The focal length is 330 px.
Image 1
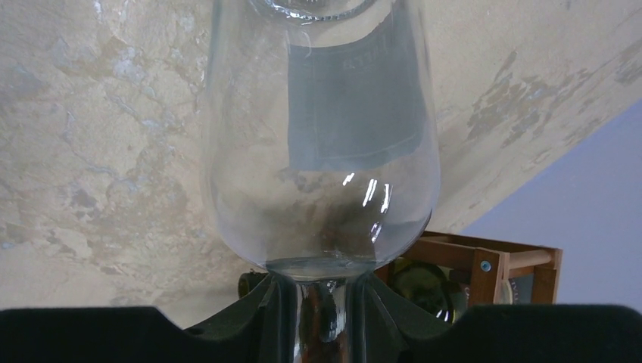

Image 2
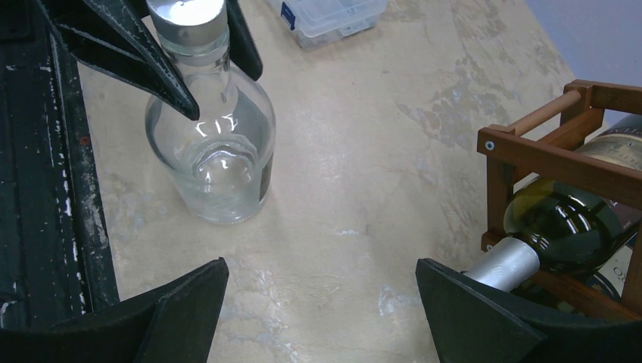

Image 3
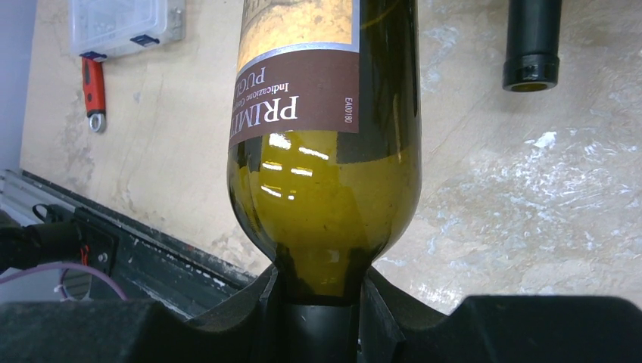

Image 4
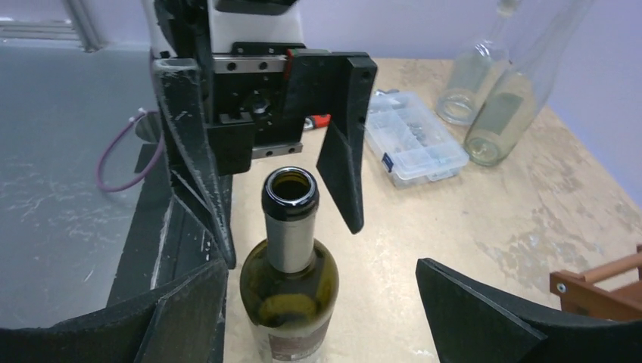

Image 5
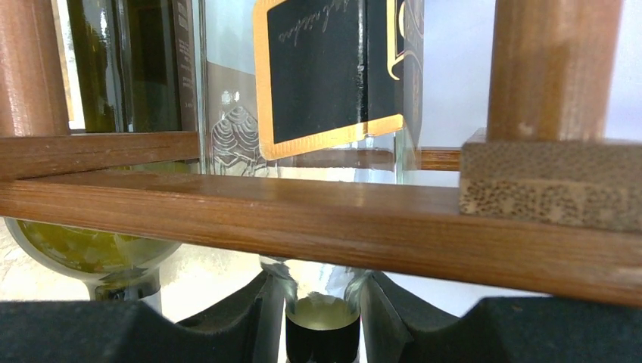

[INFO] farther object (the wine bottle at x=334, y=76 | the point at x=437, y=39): The point at x=437, y=39.
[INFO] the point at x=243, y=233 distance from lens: 5.4 cm.
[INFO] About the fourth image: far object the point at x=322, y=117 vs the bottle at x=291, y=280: The point at x=322, y=117.
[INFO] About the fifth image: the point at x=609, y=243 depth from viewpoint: 3.7 cm.
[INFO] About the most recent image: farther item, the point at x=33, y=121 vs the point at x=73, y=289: The point at x=73, y=289.
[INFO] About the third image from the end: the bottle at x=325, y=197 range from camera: 9.6 cm.
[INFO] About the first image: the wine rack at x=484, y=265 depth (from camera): 24.7 cm.
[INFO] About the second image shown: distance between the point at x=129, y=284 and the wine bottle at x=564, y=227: 36.6 cm.
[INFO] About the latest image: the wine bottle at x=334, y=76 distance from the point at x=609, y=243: 6.2 cm.
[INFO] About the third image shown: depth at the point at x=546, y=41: 18.5 cm.
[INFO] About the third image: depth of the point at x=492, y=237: 27.7 cm.
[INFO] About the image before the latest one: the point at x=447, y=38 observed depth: 83.5 cm.
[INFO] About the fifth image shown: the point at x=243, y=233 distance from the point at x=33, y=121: 5.7 cm.
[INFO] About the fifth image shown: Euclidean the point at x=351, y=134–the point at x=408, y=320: 4.5 cm.
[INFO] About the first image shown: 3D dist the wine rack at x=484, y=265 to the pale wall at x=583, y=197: 42.0 cm.
